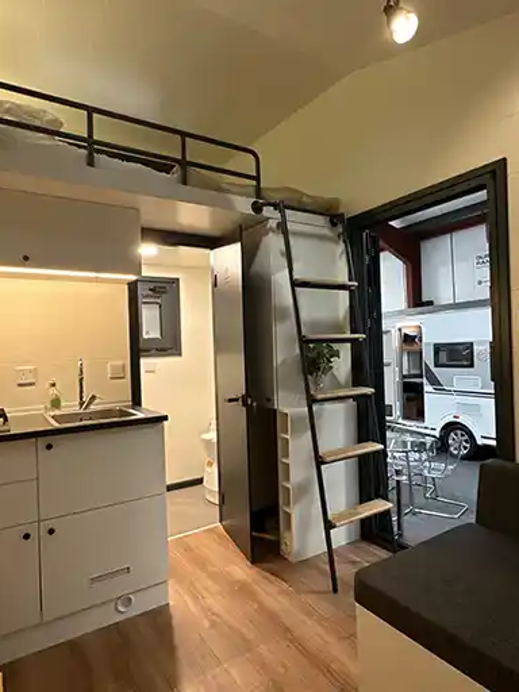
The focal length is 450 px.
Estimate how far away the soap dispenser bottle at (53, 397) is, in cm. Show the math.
Endpoints: (53, 379), (53, 411)
Physical size: about 18.4 cm
Apparent size = 411 - 379 = 32 px
Distance from the camera = focal length * physical size / apparent size = 450 * 18.4 / 32 = 258.8 cm
